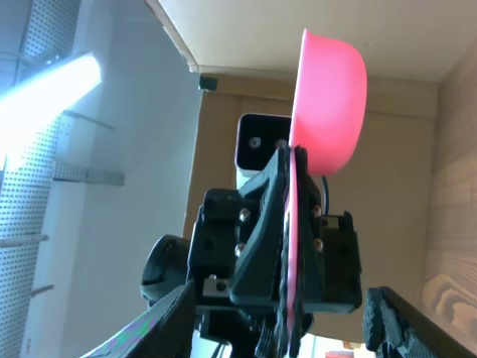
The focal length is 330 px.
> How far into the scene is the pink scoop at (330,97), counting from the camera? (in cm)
Roughly 14.8 cm from the viewpoint.
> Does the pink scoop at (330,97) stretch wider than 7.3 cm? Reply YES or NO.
NO
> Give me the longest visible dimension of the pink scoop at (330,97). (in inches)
About 2.5 in, I think.
